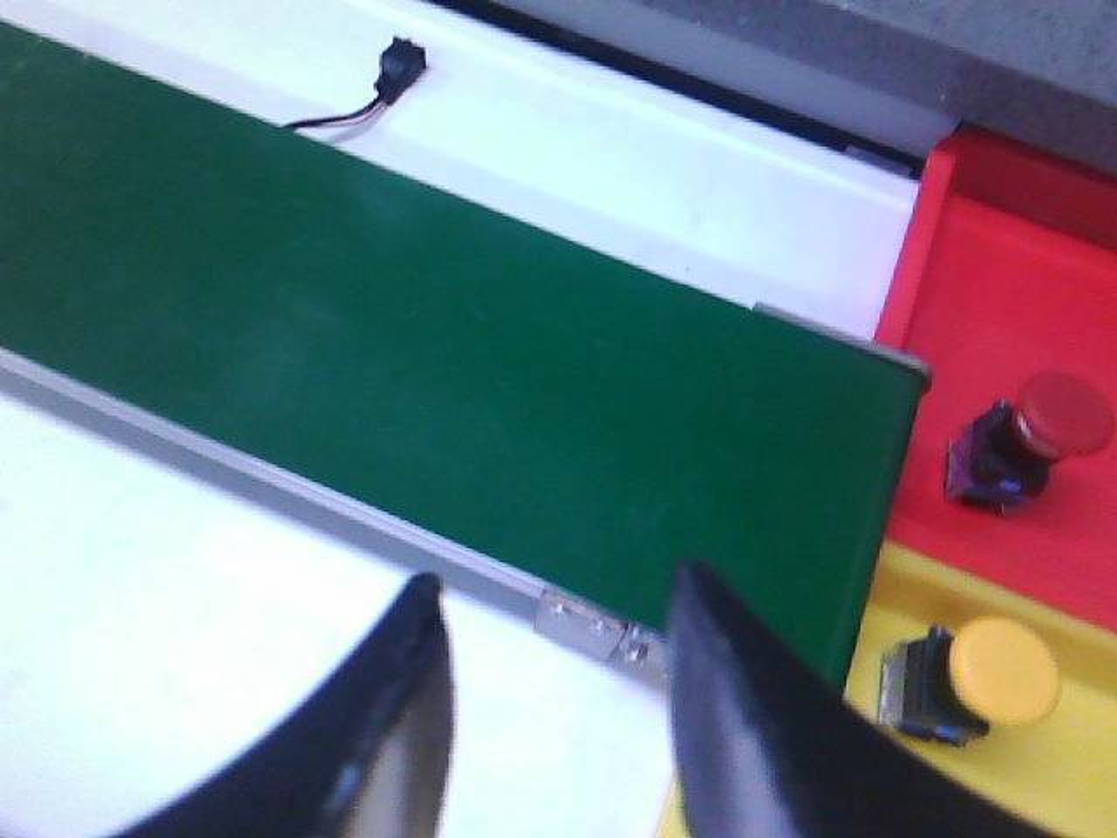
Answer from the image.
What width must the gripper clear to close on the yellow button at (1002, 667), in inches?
1.5 inches
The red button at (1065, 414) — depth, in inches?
13.6 inches
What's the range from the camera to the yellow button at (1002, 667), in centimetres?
30.2 centimetres
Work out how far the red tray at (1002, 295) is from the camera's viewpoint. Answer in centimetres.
46.4 centimetres
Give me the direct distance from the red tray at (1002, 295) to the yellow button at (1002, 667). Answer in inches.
9.3 inches
